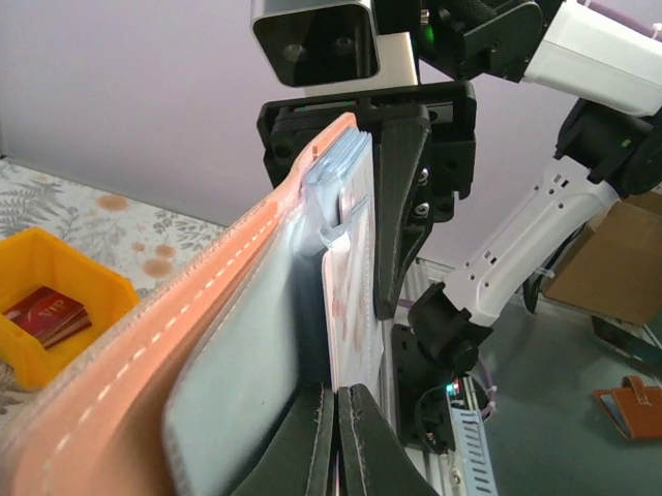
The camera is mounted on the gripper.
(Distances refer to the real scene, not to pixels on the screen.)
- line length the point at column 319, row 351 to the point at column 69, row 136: 0.836 metres
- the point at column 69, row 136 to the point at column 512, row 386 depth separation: 0.112 metres
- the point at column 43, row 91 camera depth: 0.729 metres
